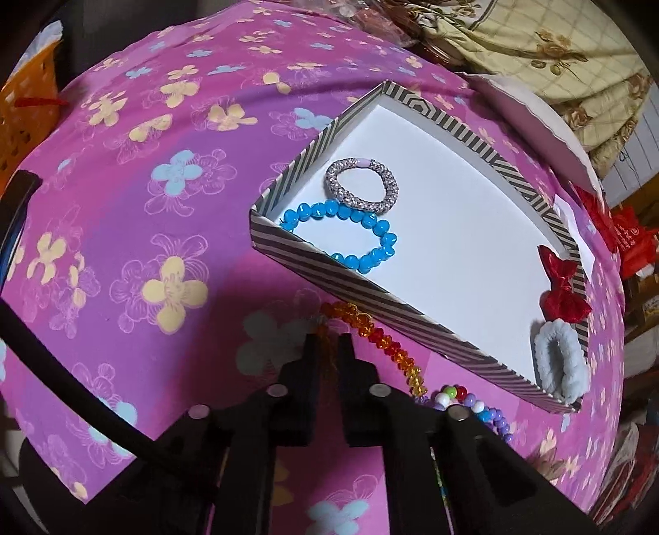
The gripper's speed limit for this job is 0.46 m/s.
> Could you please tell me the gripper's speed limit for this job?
0.46 m/s
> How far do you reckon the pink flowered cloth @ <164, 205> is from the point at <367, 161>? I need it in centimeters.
15.2 cm
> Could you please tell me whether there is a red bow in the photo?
Yes, there is.
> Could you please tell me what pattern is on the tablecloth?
The tablecloth has a pattern of flowers.
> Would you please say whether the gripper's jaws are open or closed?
The gripper's jaws are slightly open.
